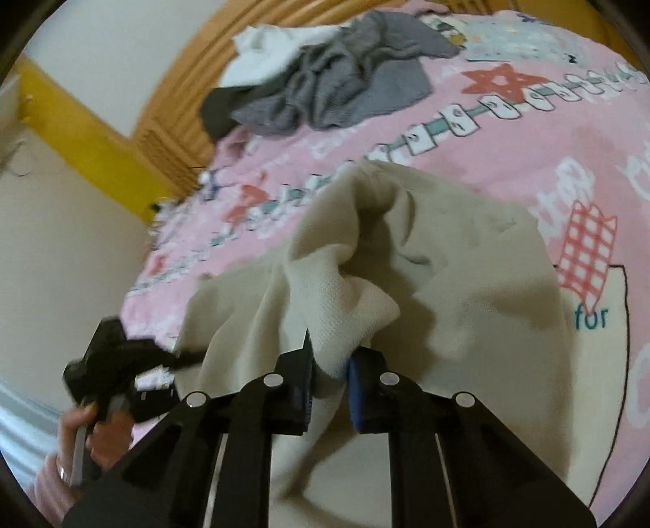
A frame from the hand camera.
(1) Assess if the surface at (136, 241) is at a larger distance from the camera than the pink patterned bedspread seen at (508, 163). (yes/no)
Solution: yes
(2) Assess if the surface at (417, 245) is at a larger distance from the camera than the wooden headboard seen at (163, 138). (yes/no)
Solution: no
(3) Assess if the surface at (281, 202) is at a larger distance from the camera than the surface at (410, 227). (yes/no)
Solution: yes
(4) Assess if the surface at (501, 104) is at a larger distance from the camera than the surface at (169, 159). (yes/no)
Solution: no
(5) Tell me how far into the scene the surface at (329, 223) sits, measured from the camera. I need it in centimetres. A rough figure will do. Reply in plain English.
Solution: Roughly 15 cm from the viewpoint.
